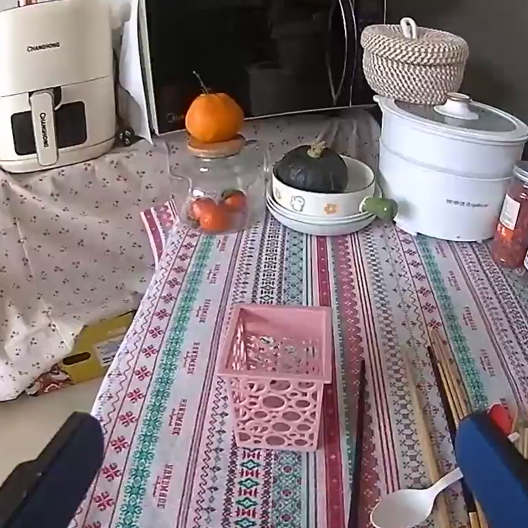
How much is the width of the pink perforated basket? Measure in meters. 0.072 m.
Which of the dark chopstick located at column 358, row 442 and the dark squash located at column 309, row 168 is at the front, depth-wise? The dark chopstick.
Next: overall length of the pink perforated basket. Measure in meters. 0.115 m.
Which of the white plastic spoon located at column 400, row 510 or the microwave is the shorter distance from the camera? The white plastic spoon.
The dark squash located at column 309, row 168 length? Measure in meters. 0.101 m.
